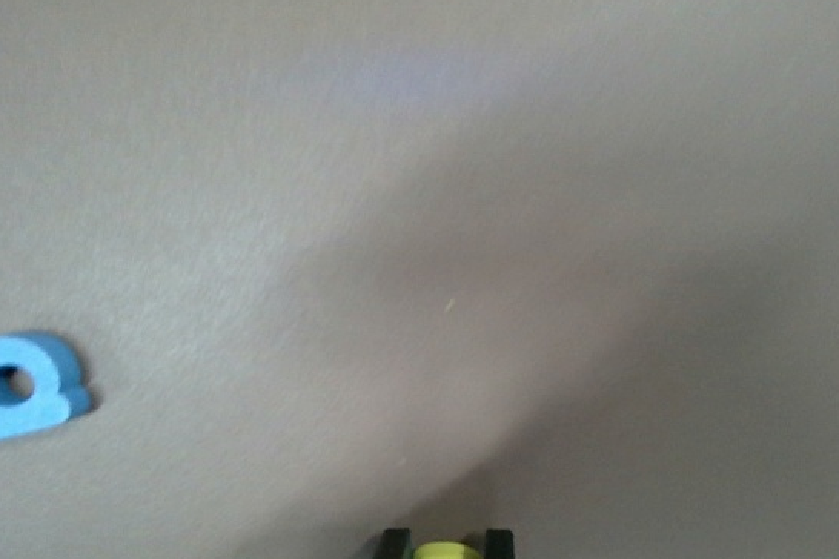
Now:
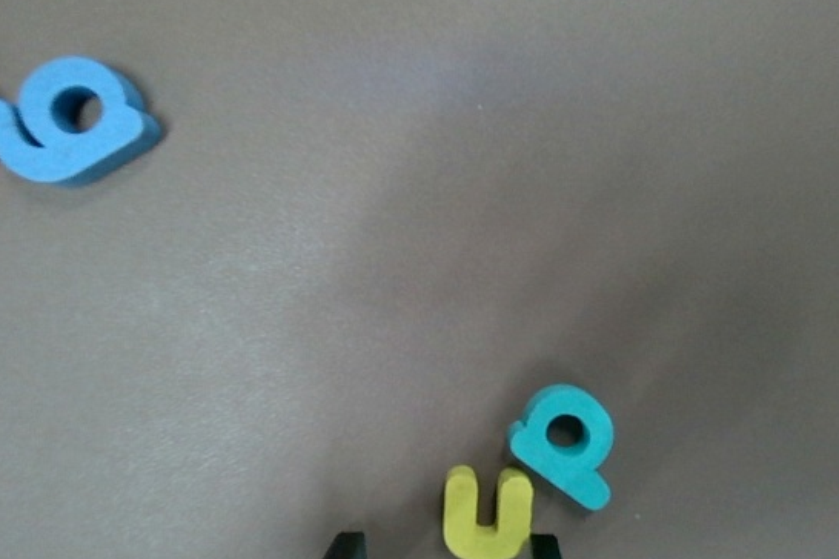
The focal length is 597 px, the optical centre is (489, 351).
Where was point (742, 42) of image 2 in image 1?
[659, 461]
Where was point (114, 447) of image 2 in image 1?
out of view
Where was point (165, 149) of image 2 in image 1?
[90, 419]
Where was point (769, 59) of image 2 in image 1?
[678, 481]
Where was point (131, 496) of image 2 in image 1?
out of view
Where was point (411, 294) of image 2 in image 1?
out of view
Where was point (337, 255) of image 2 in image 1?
[230, 551]
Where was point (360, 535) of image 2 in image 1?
on the gripper
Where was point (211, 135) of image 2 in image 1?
[139, 418]
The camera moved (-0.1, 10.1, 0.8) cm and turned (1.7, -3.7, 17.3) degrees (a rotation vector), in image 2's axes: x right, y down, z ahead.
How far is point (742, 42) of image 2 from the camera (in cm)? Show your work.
In image 1: (659, 461)
Lens distortion: small
With the camera's turn undone = (659, 461) rotated by (-1.7, 3.7, -17.3) degrees = (731, 419)
Parallax in y = 419 − 42 = 377 px
Pixels from centre = 419 − 351 = 68 px
Depth = (focal length × move down − pixels from centre × move ahead) ÷ parallax = (597 × 10.1 − 68 × 0.8) ÷ 377 = (6029.7 − 54.4) ÷ 377 = 5975.3 ÷ 377 = 15.8 cm
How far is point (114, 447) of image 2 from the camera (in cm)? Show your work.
In image 1: out of view, so can't triangulate
Estimated depth ≈ 15.5 cm
